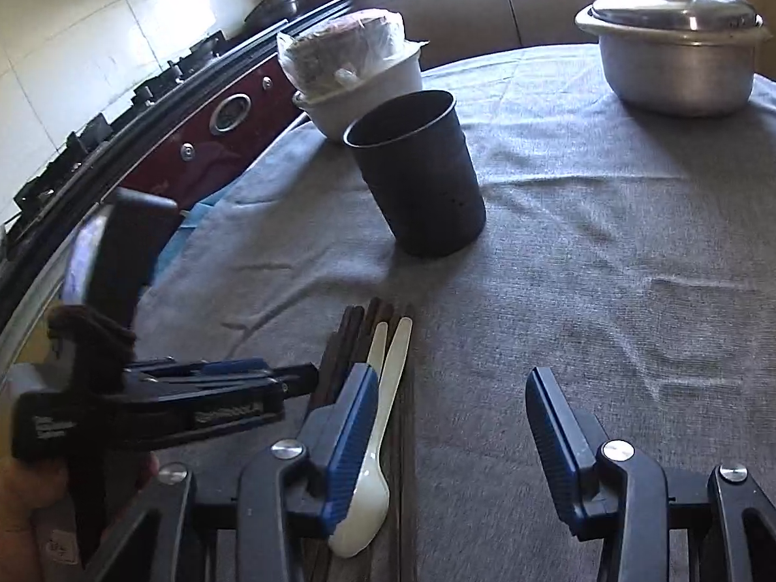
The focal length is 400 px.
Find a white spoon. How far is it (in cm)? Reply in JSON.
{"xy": [369, 502], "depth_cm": 17.2}
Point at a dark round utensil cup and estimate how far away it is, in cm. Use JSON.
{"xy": [409, 148], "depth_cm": 23.6}
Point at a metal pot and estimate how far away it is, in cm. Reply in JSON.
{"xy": [677, 47], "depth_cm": 27.3}
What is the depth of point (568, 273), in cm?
25.5
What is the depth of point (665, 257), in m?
0.237
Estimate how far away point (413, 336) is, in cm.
25.6
